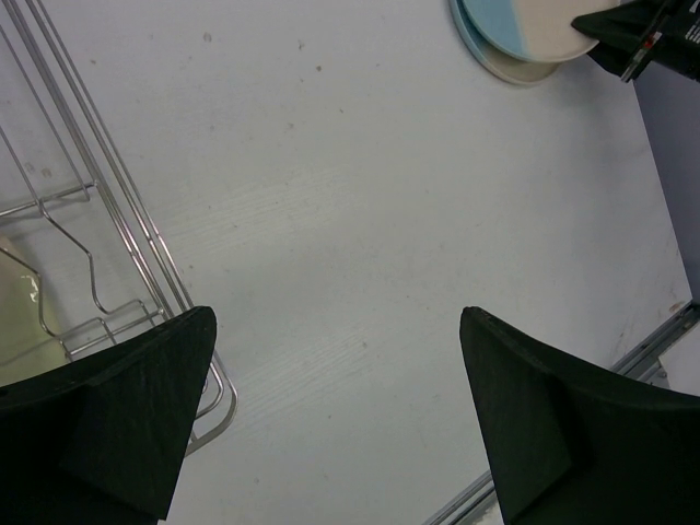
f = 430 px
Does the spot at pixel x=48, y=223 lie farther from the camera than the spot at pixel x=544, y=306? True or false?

false

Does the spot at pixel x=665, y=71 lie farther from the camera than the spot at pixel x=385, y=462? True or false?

true

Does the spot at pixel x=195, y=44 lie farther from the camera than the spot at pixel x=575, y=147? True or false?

false

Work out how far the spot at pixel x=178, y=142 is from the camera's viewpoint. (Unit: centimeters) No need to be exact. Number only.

36

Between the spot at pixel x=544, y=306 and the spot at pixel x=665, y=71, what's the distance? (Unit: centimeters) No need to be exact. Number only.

43

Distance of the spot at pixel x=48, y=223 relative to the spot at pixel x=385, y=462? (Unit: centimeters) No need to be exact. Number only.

37

